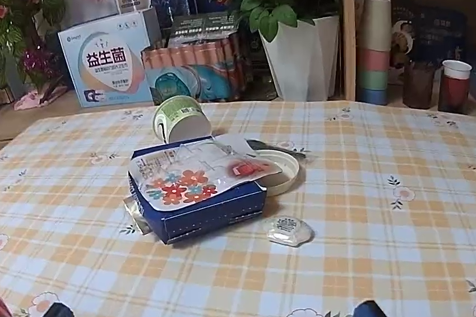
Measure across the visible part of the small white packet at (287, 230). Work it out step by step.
Actual size ≈ 4.3 cm
Opposite edges: (273, 228), (313, 236)
Apparent size = sqrt((313 - 273)^2 + (236 - 228)^2) = 41 px
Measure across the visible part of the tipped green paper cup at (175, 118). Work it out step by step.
Actual size ≈ 8.0 cm
Opposite edges: (152, 123), (204, 113)
Apparent size = sqrt((204 - 152)^2 + (123 - 113)^2) = 53 px
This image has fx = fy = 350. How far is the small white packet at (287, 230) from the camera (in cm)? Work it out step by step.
Distance from the camera = focal length * actual size / apparent size = 350 * 4.3 / 41 = 36.7 cm
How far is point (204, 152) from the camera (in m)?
0.428
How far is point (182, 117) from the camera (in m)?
0.479
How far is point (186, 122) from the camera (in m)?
0.485
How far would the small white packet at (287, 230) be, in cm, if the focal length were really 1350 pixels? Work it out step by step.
Distance from the camera = focal length * actual size / apparent size = 1350 * 4.3 / 41 = 141.6 cm
